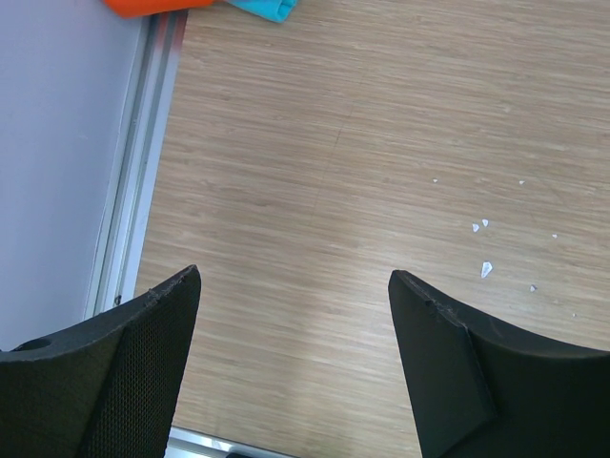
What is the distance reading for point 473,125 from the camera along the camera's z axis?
1.185 ft

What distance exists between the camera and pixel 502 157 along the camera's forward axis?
1.176ft

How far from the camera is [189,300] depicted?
13.5 centimetres

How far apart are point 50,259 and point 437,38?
0.44 meters

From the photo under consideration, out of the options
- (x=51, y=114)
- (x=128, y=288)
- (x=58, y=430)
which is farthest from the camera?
(x=128, y=288)

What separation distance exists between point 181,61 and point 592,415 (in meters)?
0.43

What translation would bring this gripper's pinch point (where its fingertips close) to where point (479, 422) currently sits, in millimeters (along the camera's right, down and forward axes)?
(39, 21, -72)

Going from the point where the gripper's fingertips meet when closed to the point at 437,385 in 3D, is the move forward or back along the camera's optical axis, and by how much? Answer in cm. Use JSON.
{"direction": "back", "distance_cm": 4.9}

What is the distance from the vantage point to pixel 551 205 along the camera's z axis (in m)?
0.35

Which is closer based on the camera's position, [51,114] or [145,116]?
[51,114]

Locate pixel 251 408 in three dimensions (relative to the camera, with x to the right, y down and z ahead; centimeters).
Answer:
(-5.5, 18.0, 37.7)

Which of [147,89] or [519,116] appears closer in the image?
[519,116]

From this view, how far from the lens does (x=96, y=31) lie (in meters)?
0.37

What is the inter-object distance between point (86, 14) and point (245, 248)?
27.1 centimetres

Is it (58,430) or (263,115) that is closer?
(58,430)

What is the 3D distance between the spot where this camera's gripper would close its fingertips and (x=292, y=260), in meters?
0.23

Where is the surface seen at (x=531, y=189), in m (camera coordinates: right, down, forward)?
(0.216, -0.040, 0.356)

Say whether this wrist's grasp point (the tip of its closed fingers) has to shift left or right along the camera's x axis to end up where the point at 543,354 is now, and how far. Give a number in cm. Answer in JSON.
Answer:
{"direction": "right", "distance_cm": 4.5}

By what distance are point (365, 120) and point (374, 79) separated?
1.65 inches

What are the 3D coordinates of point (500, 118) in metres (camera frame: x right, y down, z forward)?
(0.189, -0.109, 0.359)

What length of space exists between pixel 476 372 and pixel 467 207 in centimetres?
31.1

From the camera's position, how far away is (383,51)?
370 millimetres

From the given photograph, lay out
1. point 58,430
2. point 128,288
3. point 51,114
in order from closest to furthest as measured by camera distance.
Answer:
1. point 58,430
2. point 51,114
3. point 128,288

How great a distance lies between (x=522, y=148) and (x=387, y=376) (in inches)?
10.10

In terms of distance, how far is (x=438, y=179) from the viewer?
0.36 meters

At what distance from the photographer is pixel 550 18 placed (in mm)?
356

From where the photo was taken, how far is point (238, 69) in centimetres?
38.3
